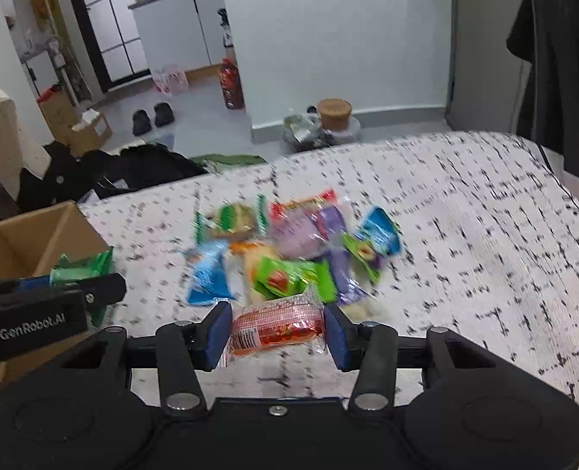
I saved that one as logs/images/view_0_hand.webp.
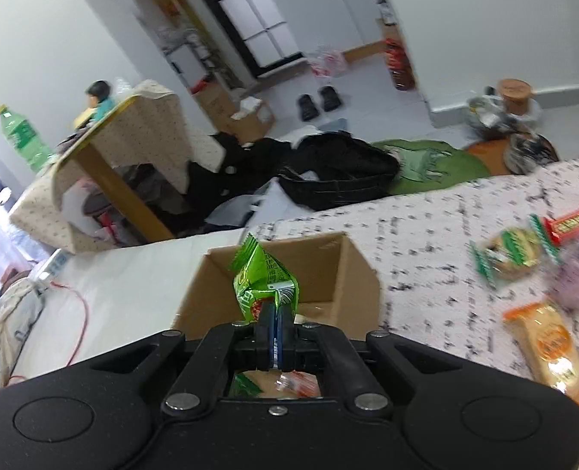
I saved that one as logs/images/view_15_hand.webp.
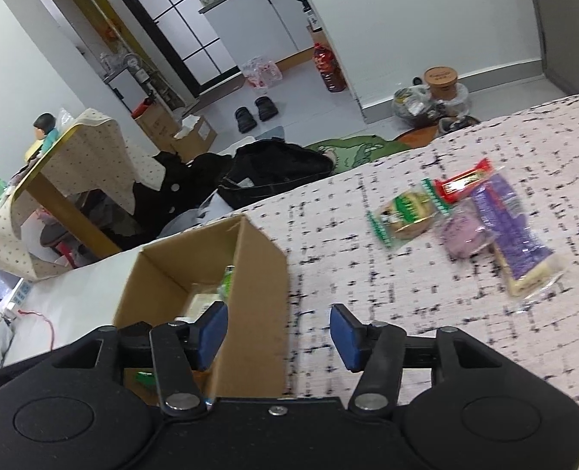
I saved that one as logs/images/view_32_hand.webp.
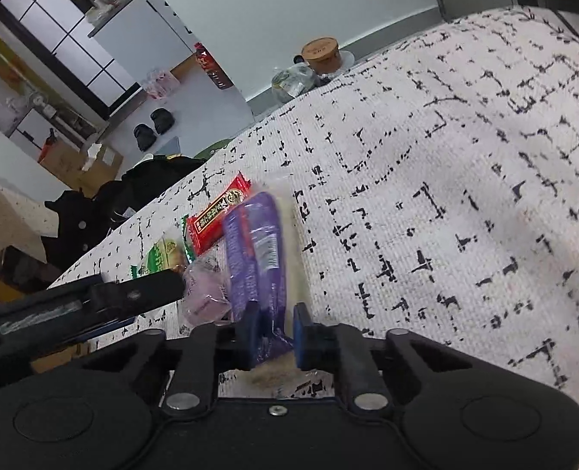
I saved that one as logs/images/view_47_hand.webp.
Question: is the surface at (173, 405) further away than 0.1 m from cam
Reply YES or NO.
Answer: NO

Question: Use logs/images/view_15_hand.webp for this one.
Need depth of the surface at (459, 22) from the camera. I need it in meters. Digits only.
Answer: 0.9

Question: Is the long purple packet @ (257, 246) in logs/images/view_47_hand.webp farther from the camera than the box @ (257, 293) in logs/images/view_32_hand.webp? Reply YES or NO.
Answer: NO

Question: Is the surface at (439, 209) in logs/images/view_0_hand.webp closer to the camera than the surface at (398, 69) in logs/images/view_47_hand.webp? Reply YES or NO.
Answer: NO

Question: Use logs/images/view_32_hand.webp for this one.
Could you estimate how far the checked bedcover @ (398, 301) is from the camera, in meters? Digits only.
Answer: 0.3

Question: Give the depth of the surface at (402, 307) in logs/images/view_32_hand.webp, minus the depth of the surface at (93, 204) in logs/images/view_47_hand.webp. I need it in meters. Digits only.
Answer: -1.0

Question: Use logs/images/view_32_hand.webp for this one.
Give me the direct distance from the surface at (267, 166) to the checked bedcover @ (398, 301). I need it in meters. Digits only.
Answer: 0.9

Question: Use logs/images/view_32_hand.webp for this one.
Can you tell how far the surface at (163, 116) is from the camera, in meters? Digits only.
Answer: 1.8

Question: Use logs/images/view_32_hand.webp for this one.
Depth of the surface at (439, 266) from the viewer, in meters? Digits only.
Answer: 0.3

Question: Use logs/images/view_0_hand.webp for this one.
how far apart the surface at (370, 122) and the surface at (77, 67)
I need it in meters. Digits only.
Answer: 2.8

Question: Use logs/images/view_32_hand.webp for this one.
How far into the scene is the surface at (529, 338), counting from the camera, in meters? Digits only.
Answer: 0.2

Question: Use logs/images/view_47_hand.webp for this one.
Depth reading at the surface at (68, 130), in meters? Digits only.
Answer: 2.3

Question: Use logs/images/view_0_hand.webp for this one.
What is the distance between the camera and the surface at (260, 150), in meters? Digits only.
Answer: 1.3

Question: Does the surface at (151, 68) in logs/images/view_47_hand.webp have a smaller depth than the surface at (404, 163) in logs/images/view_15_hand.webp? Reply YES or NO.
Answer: NO

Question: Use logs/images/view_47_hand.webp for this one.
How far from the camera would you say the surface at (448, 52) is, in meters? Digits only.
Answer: 0.2

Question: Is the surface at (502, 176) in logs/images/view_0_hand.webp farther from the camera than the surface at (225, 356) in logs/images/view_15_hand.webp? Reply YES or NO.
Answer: YES

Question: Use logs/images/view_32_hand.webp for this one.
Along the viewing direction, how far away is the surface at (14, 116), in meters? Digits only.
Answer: 1.1

